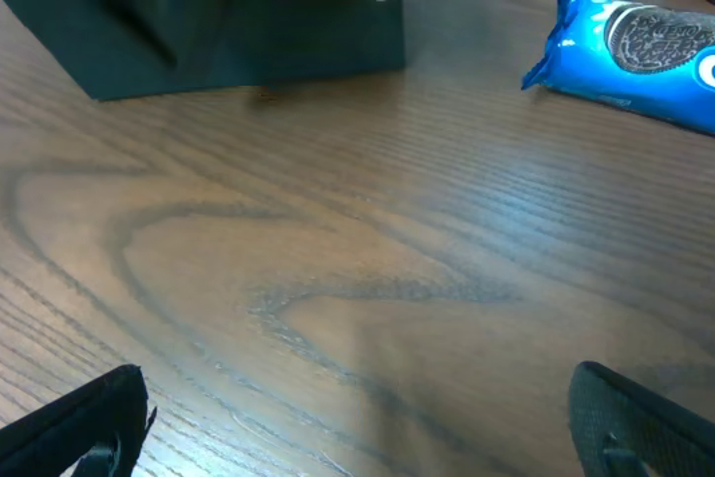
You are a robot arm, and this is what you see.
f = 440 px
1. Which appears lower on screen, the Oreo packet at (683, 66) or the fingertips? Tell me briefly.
In the photo, the fingertips appear lower than the Oreo packet at (683, 66).
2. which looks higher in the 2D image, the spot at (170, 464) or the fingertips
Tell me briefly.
The fingertips are higher in the 2D image.
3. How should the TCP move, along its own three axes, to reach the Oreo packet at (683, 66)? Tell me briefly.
I'd say 142mm right, 62mm up and 128mm forward.
